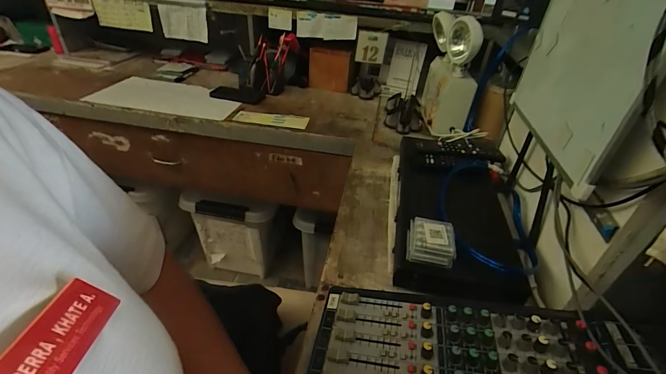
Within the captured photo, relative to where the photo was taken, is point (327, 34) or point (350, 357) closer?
point (350, 357)

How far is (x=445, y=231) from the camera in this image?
1.528ft

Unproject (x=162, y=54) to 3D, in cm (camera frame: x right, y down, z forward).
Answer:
(-68.3, -52.9, 131.7)

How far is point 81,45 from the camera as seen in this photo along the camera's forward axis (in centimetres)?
128.6

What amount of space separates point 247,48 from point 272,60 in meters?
0.14

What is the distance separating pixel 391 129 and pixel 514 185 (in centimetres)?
37.4

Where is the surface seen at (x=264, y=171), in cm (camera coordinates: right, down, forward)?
(-21.0, -4.9, 101.0)

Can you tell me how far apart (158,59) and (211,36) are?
286mm

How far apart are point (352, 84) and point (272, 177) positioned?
465 millimetres

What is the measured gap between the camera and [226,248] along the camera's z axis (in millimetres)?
1416

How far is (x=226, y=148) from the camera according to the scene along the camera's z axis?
98.5 centimetres

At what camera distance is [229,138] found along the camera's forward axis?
95.9cm

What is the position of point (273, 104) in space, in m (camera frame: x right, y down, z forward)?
(-0.187, -0.261, 1.041)

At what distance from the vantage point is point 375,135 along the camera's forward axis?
0.90 m

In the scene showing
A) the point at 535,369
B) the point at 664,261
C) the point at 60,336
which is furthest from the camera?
the point at 535,369

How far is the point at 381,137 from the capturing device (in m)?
0.89

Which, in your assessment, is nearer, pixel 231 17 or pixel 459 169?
pixel 459 169

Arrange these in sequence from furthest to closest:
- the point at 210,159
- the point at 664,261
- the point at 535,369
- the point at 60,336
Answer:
the point at 210,159
the point at 535,369
the point at 664,261
the point at 60,336

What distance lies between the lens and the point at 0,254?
0.13 m

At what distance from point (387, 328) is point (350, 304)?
0.05 metres

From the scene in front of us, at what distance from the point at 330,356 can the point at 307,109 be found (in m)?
0.82

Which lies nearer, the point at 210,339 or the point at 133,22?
the point at 210,339

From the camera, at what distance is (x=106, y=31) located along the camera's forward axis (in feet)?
4.23
